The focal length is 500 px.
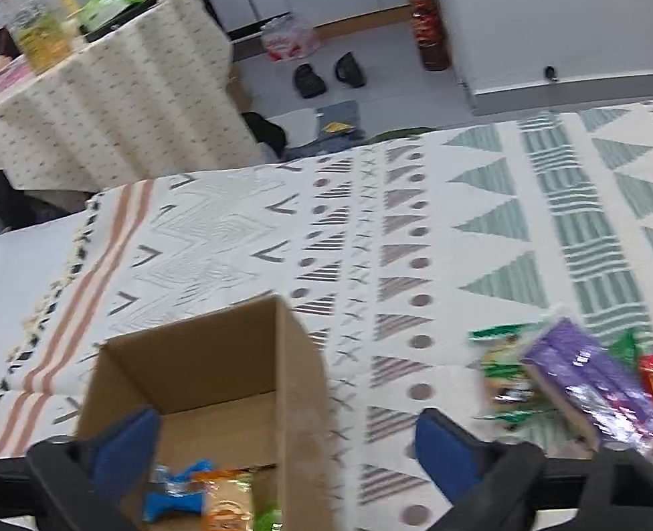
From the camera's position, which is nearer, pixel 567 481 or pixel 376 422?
pixel 567 481

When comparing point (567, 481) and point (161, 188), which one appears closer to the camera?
point (567, 481)

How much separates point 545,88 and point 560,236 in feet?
4.08

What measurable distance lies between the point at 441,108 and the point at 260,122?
63.8 cm

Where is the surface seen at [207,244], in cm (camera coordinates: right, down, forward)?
(-14.9, -2.7, 61.9)

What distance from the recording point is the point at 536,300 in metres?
0.39

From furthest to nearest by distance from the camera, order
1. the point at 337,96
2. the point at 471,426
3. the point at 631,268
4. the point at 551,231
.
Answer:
the point at 337,96 → the point at 551,231 → the point at 631,268 → the point at 471,426

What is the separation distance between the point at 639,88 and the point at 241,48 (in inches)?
96.90

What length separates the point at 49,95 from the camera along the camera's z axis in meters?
0.73

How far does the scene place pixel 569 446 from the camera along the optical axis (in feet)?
0.92

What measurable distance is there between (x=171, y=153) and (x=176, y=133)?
0.188 feet

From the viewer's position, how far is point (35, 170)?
80.8 centimetres

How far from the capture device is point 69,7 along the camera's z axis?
3.314 ft

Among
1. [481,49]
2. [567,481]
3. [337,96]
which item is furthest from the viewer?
[337,96]

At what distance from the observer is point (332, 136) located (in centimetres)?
171.4

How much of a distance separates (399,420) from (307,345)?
0.284ft

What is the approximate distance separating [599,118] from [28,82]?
922mm

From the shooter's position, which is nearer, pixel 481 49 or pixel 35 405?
pixel 35 405

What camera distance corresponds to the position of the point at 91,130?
790mm

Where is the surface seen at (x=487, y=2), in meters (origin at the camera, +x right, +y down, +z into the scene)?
(0.503, -0.802, 1.321)

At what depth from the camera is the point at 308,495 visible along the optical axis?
0.825 feet

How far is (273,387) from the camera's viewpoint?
39.4 centimetres

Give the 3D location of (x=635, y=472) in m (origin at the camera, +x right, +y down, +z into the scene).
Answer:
(0.058, 0.037, 0.074)
